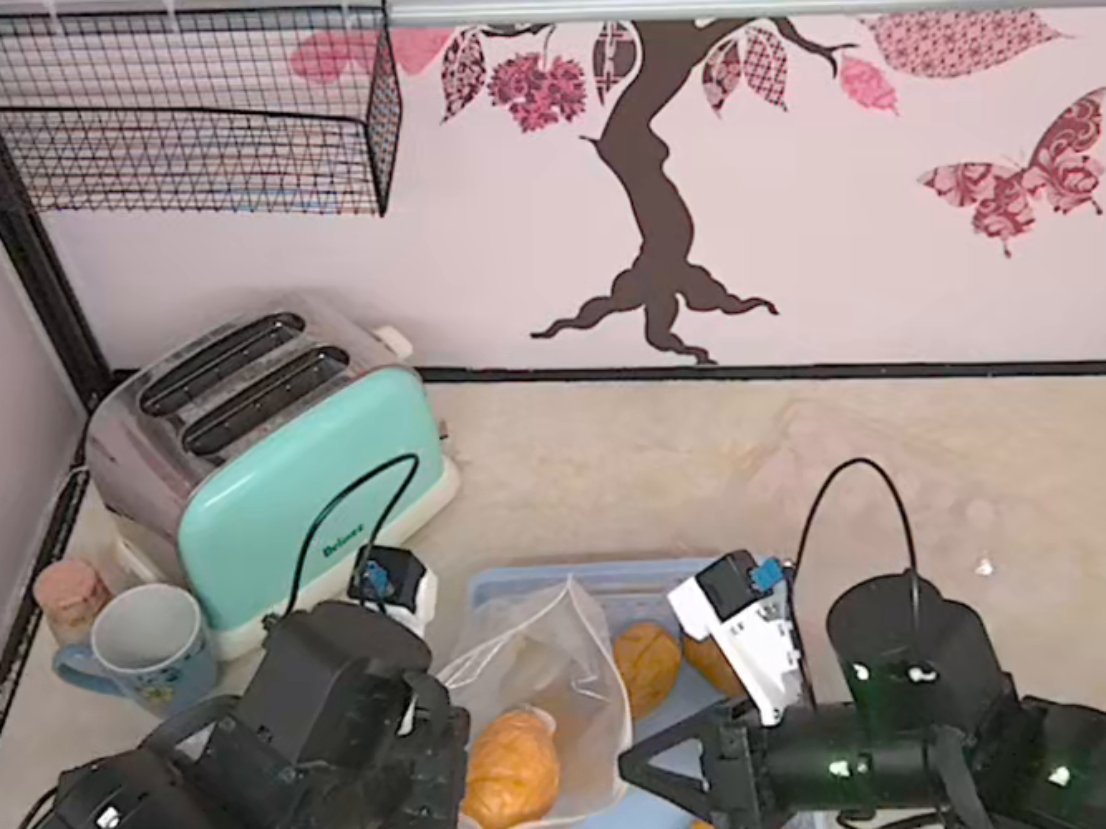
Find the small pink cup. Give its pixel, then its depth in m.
(72, 591), 0.933 m
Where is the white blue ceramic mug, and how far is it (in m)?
(146, 632), 0.944 m
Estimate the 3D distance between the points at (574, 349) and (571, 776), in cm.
59.7
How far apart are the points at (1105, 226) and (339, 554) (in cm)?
78.9
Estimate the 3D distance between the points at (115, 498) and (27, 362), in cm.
28.2
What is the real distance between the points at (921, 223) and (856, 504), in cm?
28.3
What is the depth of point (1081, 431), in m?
1.193
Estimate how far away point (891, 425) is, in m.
1.186
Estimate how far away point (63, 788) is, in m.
0.477
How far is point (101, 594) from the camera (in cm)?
95.1
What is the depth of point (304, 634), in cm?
49.9
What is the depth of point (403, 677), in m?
0.510
